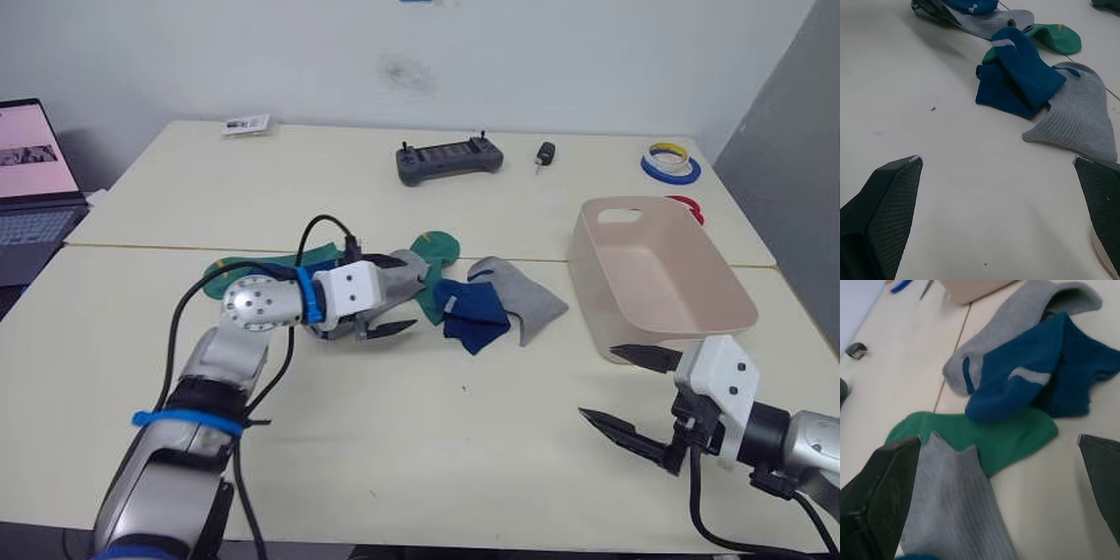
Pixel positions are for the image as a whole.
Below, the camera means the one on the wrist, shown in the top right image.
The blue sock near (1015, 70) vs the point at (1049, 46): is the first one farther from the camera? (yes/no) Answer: no
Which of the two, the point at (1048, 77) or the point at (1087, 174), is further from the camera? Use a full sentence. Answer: Between the point at (1048, 77) and the point at (1087, 174), the more distant from the lens is the point at (1048, 77).
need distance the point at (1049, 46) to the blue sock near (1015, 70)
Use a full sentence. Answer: Measured point to point, the point at (1049, 46) and the blue sock near (1015, 70) are 11.6 cm apart.
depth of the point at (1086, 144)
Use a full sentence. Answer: The point at (1086, 144) lies at roughly 23.0 cm from the camera.
